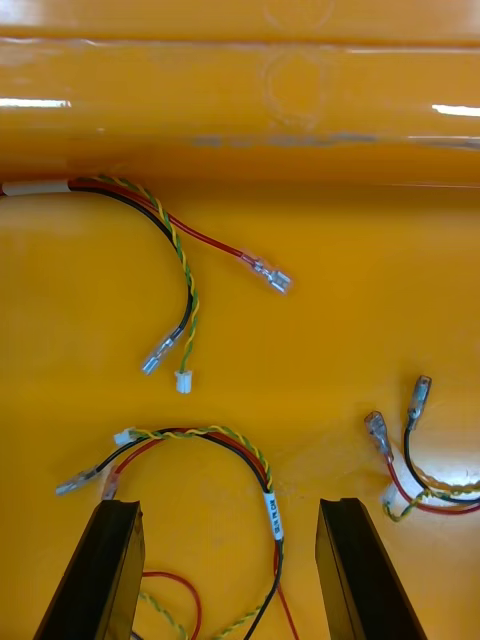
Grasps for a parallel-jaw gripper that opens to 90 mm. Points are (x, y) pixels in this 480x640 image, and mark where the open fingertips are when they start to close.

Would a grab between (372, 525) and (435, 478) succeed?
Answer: No

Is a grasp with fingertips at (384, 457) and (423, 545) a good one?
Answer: Yes

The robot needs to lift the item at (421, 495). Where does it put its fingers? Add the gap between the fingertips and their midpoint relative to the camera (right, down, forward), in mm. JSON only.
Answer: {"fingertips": [[372, 483], [432, 520]], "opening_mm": 35, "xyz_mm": [74, 79, 169]}

